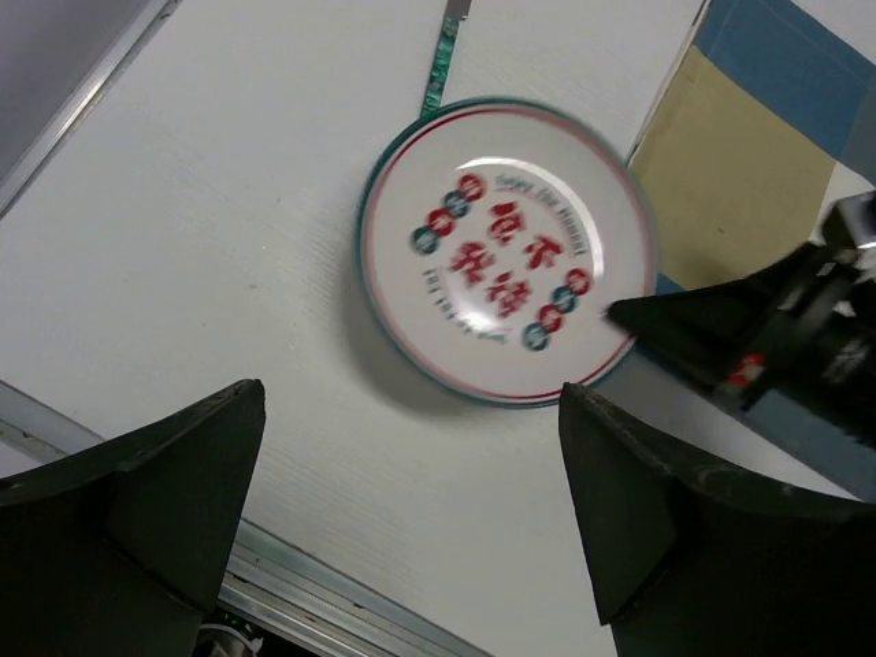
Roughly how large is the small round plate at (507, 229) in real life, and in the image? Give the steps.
True size ~ 19.1 cm
Edges: (507, 99), (507, 404)
Apparent size = 404 - 99 = 305 px
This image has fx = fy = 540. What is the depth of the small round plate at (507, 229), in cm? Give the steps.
Distance = focal length * true size / apparent size = 540 * 19.1 / 305 = 33.8 cm
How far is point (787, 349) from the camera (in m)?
0.28
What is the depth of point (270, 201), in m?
0.38
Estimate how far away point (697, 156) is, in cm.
45.2
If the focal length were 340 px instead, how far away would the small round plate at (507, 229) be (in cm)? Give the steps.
Distance = focal length * true size / apparent size = 340 * 19.1 / 305 = 21.3 cm
